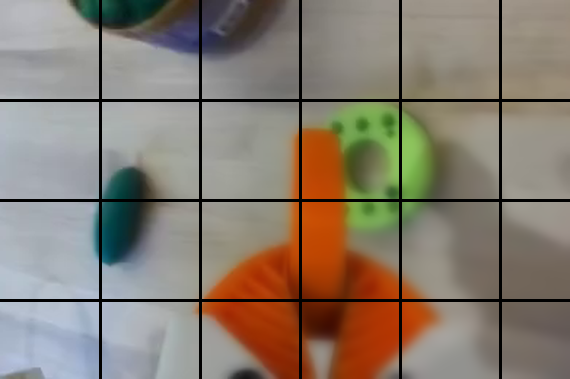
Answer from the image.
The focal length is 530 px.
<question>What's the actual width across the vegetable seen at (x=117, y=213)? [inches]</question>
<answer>Roughly 1.7 inches</answer>
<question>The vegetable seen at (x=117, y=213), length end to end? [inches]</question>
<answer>Roughly 3.6 inches</answer>
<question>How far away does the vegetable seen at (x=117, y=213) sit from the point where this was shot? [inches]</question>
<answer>Roughly 18.3 inches</answer>
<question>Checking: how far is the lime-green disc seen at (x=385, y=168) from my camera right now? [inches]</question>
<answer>Roughly 15.1 inches</answer>
